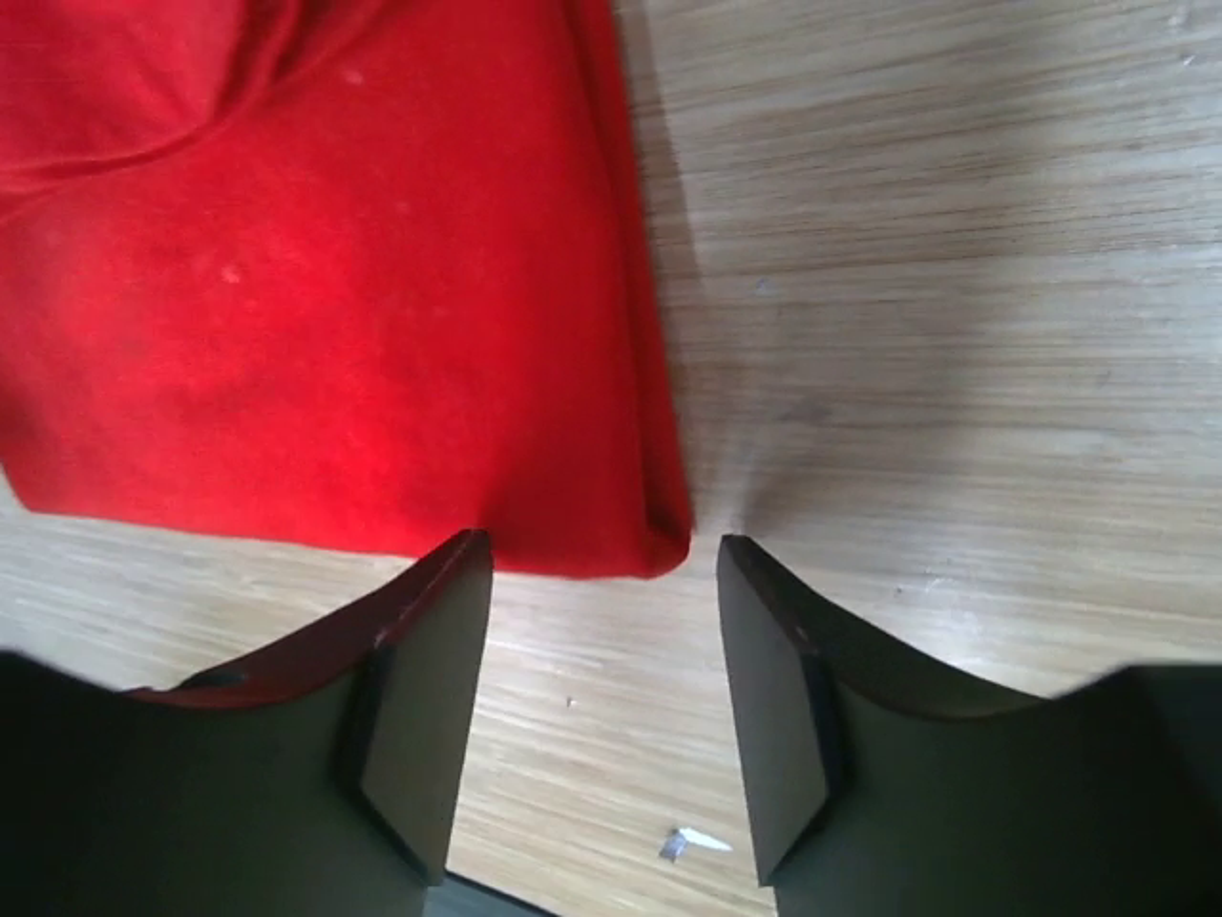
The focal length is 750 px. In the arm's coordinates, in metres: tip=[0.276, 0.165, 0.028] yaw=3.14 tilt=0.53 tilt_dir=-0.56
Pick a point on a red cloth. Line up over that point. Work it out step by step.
Red cloth: pixel (329, 291)
Going straight down, the gripper lands at: (599, 548)
Offset right in the image ≈ -0.057 m
Offset up in the image ≈ 0.044 m
Image right, in the arm's axes = (cos(yaw), sin(yaw)) = (cos(3.14), sin(3.14)) = (-1.000, 0.002)
Image up, in the arm's axes = (-sin(yaw), cos(yaw)) = (-0.002, -1.000)
Move = offset right · image right + offset up · image up = -0.057 · (-1.000, 0.002) + 0.044 · (-0.002, -1.000) = (0.057, -0.044) m
New position = tip + move = (0.276, 0.165) + (0.057, -0.044) = (0.333, 0.121) m
Length of the move = √(0.057² + (-0.044)²) = 0.072 m
Lined up already (within 0.02 m)? 0.072 ≥ 0.02, so no
